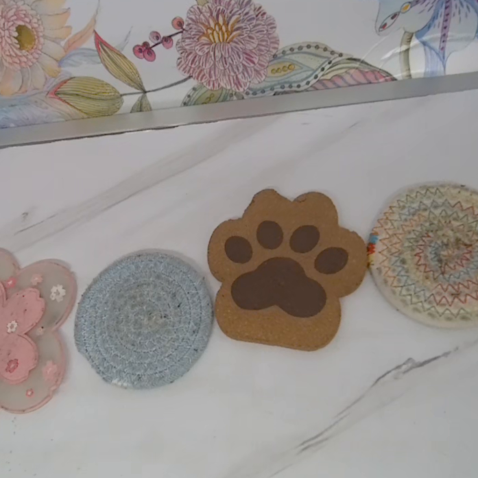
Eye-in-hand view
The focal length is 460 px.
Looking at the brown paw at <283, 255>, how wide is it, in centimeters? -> 11.3
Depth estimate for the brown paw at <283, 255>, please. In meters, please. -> 0.347
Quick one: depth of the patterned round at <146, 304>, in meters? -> 0.355
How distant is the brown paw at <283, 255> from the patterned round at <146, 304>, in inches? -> 4.3
